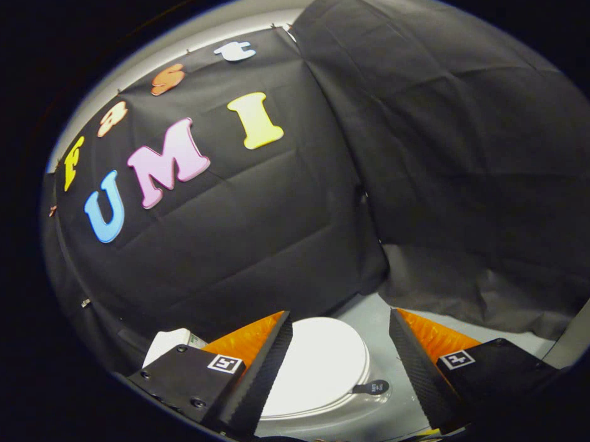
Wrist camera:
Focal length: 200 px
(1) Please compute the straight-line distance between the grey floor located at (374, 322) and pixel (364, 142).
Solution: approx 940 millimetres
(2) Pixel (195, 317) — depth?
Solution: Roughly 800 millimetres.
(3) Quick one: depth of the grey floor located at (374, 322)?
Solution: It's 801 millimetres away.
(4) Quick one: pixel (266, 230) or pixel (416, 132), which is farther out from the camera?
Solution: Pixel (266, 230) is further.
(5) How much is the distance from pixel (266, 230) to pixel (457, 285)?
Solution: approx 830 millimetres
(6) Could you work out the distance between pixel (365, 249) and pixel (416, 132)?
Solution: My estimate is 680 millimetres.
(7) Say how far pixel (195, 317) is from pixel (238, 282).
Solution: Estimated: 340 millimetres.
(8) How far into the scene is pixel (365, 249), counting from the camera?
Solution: The depth is 974 millimetres.
